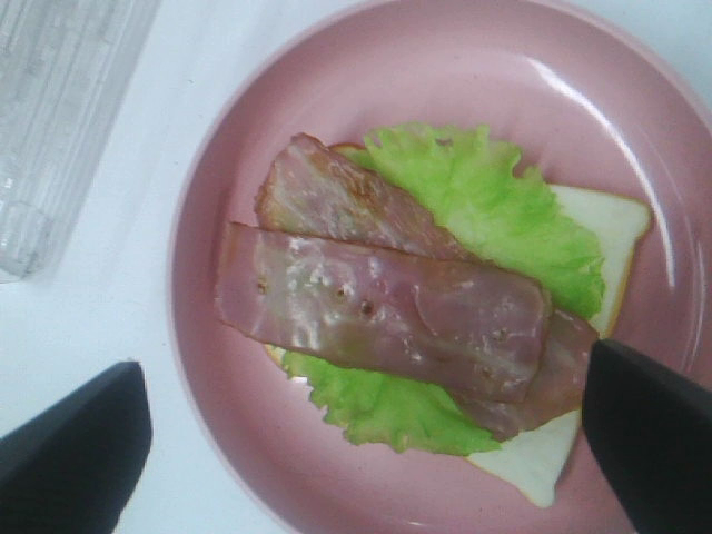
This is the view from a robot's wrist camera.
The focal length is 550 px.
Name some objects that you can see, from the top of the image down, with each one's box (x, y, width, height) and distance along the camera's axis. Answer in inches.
1. pink plate: [172, 0, 540, 534], 8.2 in
2. clear plastic container: [0, 0, 159, 281], 11.2 in
3. green lettuce leaf: [347, 122, 258, 196], 7.9 in
4. bacon slice: [256, 134, 341, 304], 8.1 in
5. white bread slice: [467, 186, 184, 321], 7.4 in
6. bacon slice: [217, 224, 333, 178], 7.4 in
7. green lettuce leaf: [281, 352, 219, 104], 7.8 in

